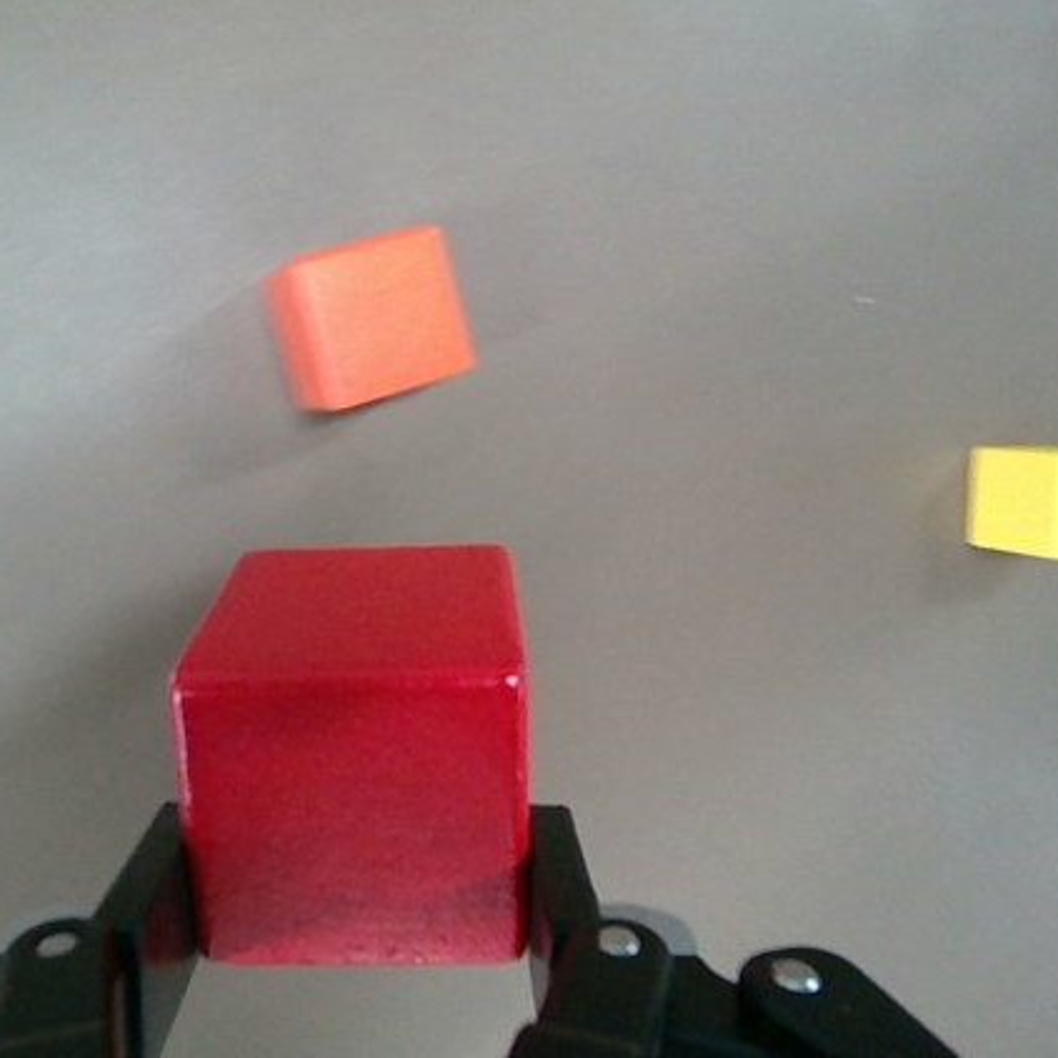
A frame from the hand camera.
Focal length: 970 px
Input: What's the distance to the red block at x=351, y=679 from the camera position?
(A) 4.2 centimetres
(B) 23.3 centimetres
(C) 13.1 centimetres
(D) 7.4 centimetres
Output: (C) 13.1 centimetres
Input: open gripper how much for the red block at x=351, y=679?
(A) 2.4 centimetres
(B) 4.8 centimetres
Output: (B) 4.8 centimetres
